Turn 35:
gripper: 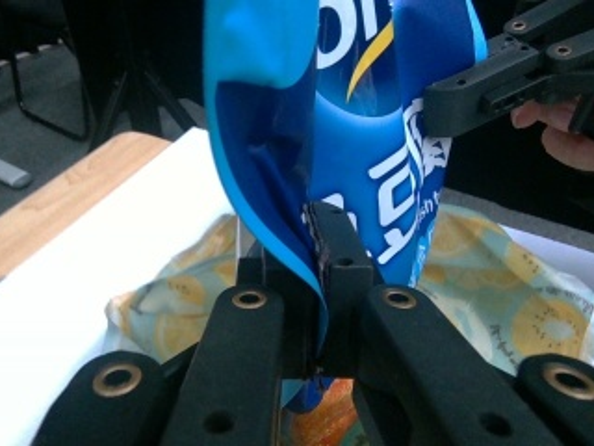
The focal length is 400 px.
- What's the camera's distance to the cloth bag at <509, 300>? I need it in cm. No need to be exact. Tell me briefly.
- 25 centimeters.
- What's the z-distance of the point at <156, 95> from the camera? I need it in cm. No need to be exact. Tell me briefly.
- Its depth is about 133 centimeters.
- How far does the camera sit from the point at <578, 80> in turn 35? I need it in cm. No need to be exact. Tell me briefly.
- 15 centimeters or so.
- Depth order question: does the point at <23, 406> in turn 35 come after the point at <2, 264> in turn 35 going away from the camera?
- no
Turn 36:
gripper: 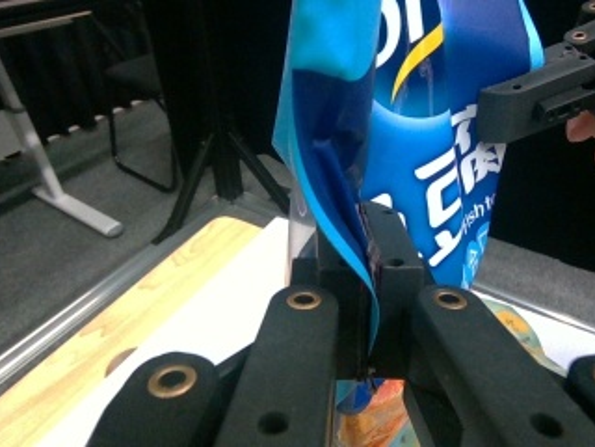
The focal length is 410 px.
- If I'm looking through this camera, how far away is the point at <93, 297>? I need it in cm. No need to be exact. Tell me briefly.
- It's 129 centimeters away.
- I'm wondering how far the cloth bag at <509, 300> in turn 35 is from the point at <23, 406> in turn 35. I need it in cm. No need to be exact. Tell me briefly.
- Estimated: 30 centimeters.
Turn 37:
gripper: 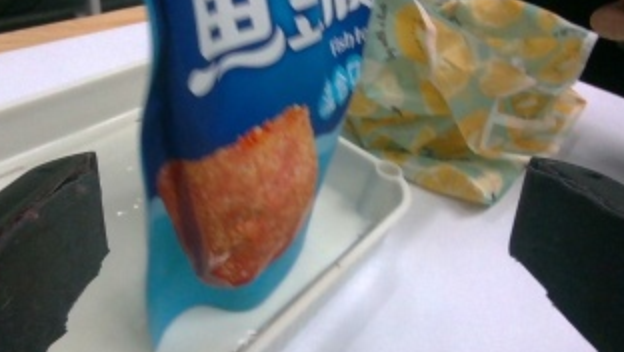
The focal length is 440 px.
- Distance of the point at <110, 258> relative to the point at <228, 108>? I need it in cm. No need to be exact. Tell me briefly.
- 13 centimeters or so.
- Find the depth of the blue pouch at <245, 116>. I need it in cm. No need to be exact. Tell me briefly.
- Somewhere near 14 centimeters.
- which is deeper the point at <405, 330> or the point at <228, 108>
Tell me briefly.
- The point at <405, 330> sits farther back.
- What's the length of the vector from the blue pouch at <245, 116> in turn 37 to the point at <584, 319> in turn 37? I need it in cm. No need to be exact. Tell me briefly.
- About 10 centimeters apart.
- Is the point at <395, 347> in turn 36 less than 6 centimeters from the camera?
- no
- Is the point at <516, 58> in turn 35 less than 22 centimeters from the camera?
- yes
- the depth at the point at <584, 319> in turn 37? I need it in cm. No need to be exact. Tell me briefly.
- 8 centimeters from the camera.
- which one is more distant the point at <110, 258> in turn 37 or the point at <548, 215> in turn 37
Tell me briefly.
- The point at <110, 258> in turn 37 is farther.
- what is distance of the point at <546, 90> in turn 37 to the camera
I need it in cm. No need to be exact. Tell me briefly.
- Roughly 36 centimeters.
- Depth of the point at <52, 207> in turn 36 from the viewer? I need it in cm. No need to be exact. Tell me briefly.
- It's roughly 165 centimeters from the lens.
